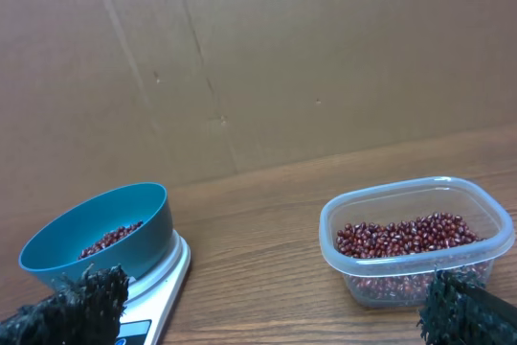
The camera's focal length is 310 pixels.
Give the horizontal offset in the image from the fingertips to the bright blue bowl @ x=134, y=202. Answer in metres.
0.211 metres to the left
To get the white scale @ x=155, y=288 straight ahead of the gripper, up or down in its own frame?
down
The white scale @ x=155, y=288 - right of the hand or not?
no
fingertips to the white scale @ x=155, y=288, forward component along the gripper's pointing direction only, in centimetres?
19.4 centimetres
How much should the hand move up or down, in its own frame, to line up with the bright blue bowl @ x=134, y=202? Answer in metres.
0.155 metres down
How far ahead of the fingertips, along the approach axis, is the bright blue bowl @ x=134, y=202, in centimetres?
31.3 centimetres
